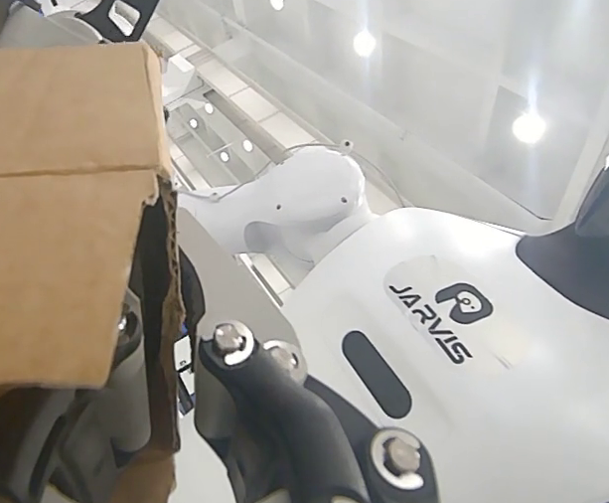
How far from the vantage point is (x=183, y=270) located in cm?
10.8

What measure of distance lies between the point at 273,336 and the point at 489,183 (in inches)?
211.07

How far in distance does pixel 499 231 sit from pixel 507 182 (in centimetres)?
488.0

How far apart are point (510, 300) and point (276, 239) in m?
0.26

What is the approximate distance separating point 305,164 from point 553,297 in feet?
0.86

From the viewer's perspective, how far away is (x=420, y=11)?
4.56 m

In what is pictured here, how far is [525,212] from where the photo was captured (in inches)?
196.97

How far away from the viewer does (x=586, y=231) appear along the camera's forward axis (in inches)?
18.53

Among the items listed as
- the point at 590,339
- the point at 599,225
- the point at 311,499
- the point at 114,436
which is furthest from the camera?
the point at 599,225

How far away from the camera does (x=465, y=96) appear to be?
477.5 cm

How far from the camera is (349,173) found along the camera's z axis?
53.8 centimetres

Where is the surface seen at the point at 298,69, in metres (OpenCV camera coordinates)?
(-0.049, -2.265, 5.965)

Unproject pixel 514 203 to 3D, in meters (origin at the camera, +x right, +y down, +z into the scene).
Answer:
(1.910, -0.462, 5.022)

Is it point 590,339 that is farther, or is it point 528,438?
point 590,339

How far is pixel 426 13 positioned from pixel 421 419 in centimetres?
487.4

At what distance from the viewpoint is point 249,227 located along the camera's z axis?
553 mm

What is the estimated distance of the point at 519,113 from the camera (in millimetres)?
4551

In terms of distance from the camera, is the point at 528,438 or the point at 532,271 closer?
the point at 528,438

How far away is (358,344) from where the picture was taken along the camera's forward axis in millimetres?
385

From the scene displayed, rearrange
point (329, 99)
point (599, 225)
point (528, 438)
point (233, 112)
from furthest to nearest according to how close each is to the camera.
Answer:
1. point (233, 112)
2. point (329, 99)
3. point (599, 225)
4. point (528, 438)

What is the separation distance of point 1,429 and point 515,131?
5058mm

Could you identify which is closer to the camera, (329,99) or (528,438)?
(528,438)

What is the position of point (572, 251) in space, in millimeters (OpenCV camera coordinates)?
(214, -1, 450)
